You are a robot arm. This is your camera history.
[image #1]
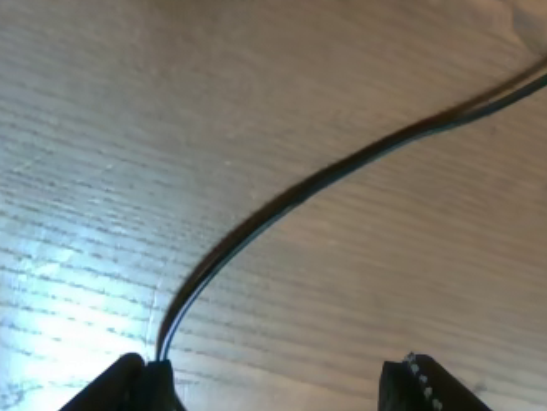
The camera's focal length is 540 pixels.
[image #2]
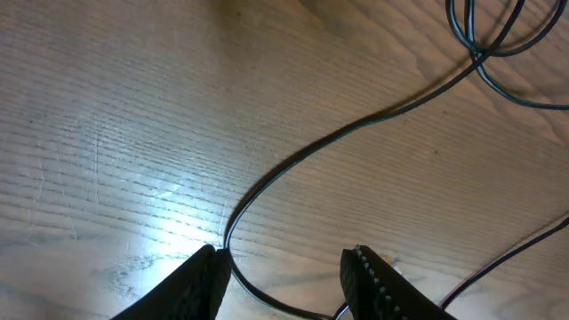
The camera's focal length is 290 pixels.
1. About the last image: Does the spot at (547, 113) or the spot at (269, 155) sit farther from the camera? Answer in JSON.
{"estimate": "spot at (547, 113)"}
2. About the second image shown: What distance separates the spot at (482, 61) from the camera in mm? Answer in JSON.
{"estimate_mm": 228}
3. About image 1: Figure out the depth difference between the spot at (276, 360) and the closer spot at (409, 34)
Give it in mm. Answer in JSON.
{"estimate_mm": 38}
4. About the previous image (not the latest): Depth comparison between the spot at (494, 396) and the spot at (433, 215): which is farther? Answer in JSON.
{"estimate": "spot at (494, 396)"}
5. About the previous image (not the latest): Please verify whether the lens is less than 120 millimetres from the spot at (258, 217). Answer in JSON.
{"estimate": false}
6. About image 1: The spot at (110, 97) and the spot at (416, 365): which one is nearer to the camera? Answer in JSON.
{"estimate": "spot at (416, 365)"}
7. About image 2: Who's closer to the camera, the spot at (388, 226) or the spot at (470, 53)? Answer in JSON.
{"estimate": "spot at (470, 53)"}
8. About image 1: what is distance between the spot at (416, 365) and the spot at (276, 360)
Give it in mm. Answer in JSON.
{"estimate_mm": 170}
